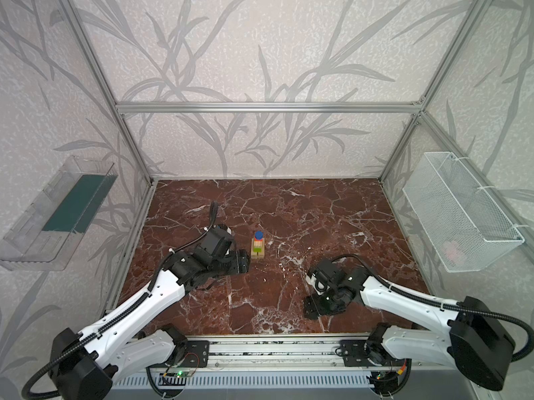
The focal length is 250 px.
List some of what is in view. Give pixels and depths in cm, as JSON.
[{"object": "wide striped wood block", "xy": [258, 244], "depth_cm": 92.2}, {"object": "aluminium base rail", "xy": [292, 354], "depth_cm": 76.5}]
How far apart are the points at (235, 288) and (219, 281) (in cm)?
6.7
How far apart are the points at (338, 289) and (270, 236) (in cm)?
41.9
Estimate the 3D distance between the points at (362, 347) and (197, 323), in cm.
53.1
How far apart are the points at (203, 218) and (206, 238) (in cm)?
52.0
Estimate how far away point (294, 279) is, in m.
0.909
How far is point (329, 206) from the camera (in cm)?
113.9
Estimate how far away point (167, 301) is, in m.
0.492
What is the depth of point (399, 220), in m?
1.142
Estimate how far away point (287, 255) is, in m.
0.973
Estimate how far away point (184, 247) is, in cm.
58.8
